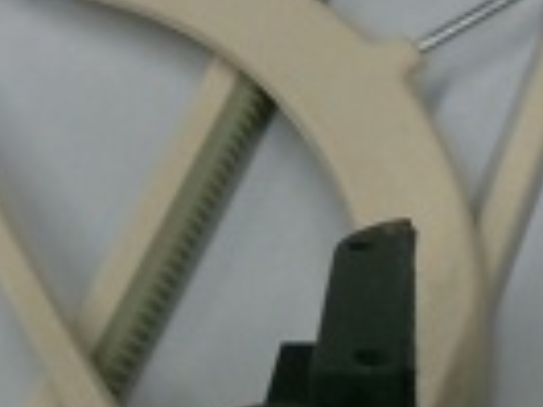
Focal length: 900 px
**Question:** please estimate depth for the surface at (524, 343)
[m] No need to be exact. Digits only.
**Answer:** 0.12

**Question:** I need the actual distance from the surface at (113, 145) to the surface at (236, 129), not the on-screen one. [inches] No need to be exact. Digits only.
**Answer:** 1

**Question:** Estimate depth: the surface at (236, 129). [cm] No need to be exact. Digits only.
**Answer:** 16

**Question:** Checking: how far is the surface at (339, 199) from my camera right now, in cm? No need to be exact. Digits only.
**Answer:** 15

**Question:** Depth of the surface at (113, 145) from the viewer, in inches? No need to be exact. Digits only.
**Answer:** 7

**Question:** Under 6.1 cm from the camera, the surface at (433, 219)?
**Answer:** no

